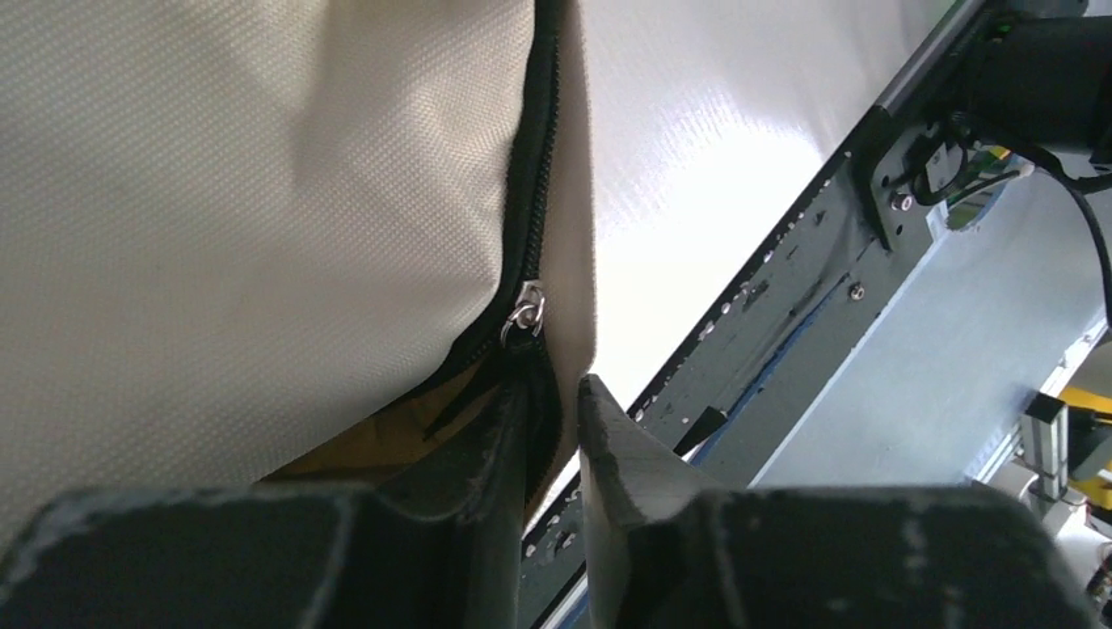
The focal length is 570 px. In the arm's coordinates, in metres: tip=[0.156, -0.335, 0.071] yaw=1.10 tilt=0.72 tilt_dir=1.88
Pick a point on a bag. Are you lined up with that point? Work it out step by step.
Bag: pixel (276, 171)
Spot straight below the gripper: (552, 384)
Offset right in the picture ≈ -0.055 m
Offset up in the picture ≈ 0.056 m
Picture right, in the arm's axes = (cos(yaw), sin(yaw)) = (cos(1.10), sin(1.10)) = (0.454, 0.891)
Picture up, in the arm's axes = (-sin(yaw), cos(yaw)) = (-0.891, 0.454)
Move = offset right × picture right + offset up × picture up = -0.055 × (0.454, 0.891) + 0.056 × (-0.891, 0.454) = (-0.075, -0.024) m
Target = tip + move = (0.156, -0.335) + (-0.075, -0.024) = (0.081, -0.359) m
Length of the move = √((-0.075)² + (-0.024)²) = 0.079 m
Lined up (within 0.02 m)? 0.079 ≥ 0.02, so no
